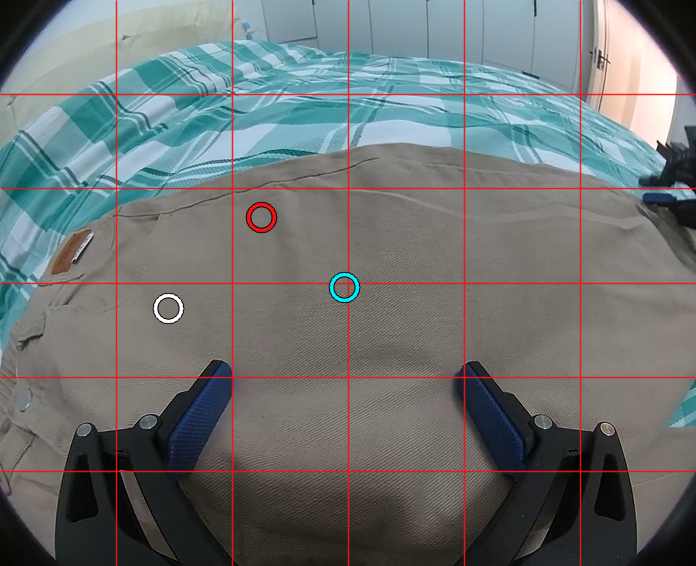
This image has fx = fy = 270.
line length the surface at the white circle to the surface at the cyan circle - 9.0 cm
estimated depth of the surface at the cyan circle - 11.3 cm
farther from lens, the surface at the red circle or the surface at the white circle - The surface at the red circle
